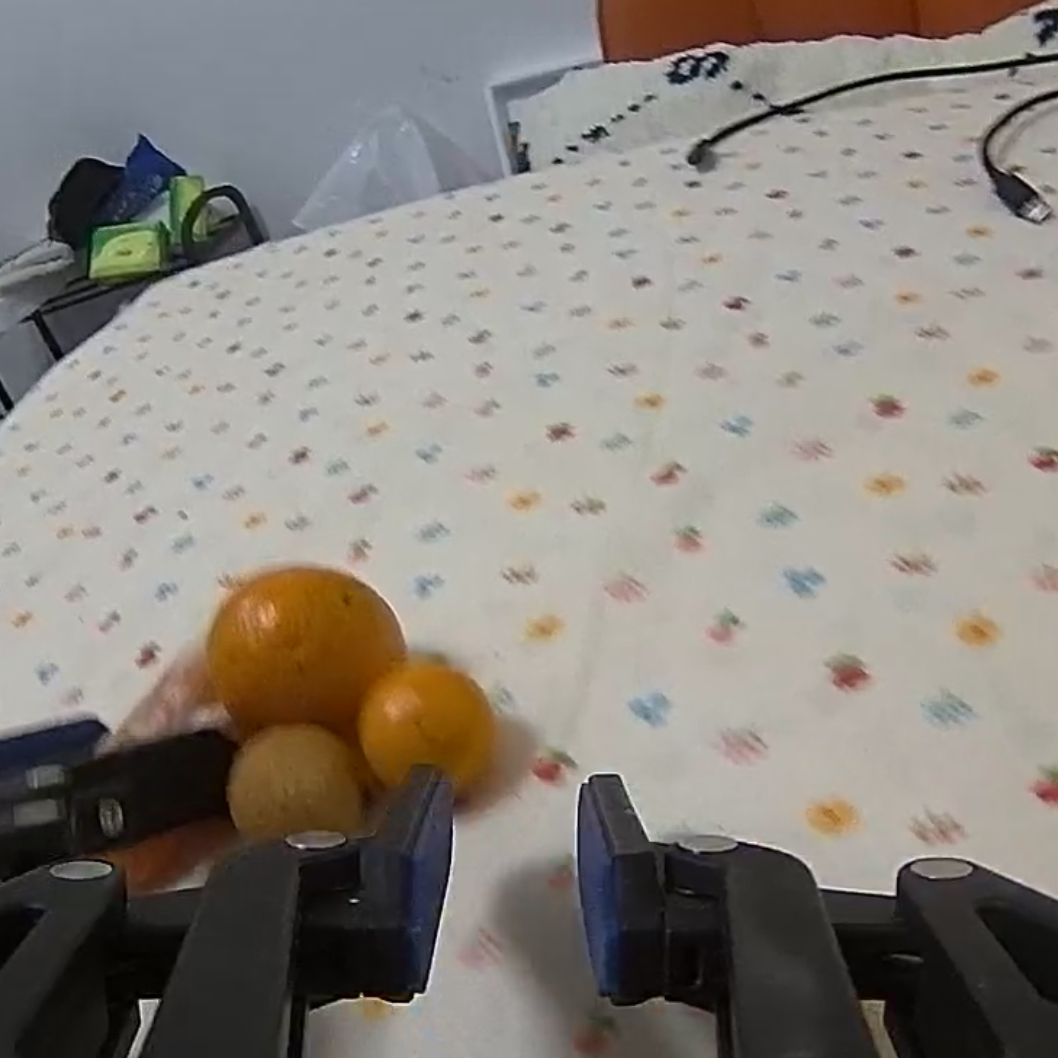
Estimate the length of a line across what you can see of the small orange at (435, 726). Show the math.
Physical span ≈ 2.4 cm
Opposite edges: (359, 718), (493, 733)
Span in the image = √((493 − 359)² + (733 − 718)²) = 135 px
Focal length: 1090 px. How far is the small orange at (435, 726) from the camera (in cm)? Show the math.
Distance = focal length × physical span / span in the image = 1090 × 2.4 / 135 = 19.4 cm
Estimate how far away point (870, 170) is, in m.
0.366
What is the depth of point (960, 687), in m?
0.177
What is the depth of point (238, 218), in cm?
182.5
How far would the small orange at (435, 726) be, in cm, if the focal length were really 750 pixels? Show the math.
Distance = focal length × physical span / span in the image = 750 × 2.4 / 135 = 13.3 cm
